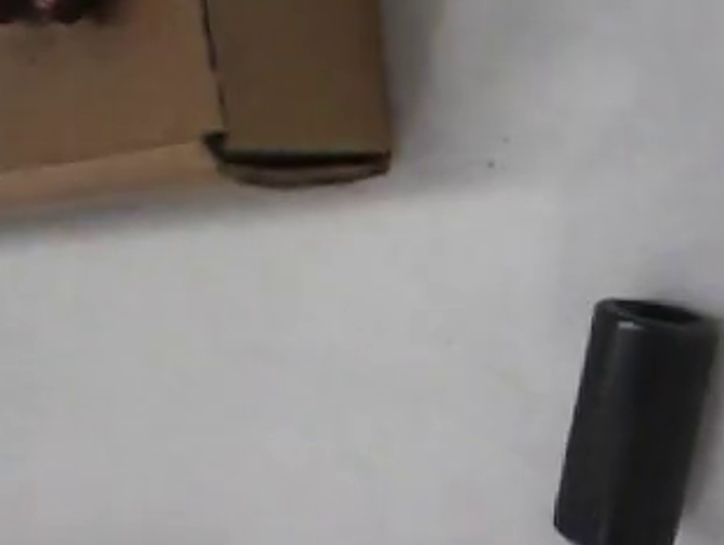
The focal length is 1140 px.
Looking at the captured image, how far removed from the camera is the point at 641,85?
0.169 m

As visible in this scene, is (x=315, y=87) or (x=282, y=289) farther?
(x=282, y=289)

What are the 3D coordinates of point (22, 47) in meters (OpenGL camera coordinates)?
(-0.062, 0.041, -0.215)

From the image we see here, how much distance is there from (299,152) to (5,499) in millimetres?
113

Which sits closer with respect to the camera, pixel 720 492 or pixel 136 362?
pixel 720 492

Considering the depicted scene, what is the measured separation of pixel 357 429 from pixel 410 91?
0.057 meters

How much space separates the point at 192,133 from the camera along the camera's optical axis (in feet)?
0.661

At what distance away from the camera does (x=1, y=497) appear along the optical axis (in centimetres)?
22.9

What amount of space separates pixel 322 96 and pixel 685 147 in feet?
0.175

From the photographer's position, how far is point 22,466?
226 mm

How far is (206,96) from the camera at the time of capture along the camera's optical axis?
200mm

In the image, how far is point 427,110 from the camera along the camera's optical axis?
18.4 centimetres

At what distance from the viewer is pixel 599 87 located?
0.171m

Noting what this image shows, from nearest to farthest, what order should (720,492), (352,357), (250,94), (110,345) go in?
(250,94) < (720,492) < (352,357) < (110,345)

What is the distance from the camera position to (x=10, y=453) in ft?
0.746

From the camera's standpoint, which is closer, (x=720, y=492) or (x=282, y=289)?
(x=720, y=492)

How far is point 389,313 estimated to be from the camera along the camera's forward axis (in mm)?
189

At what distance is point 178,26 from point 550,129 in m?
0.069

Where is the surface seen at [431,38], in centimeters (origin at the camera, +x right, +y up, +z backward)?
(1.1, 3.7, -18.2)

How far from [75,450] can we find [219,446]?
0.032 m

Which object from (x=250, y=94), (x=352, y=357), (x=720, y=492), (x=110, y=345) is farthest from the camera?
(x=110, y=345)

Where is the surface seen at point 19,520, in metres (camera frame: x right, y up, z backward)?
(-0.067, -0.049, -0.228)
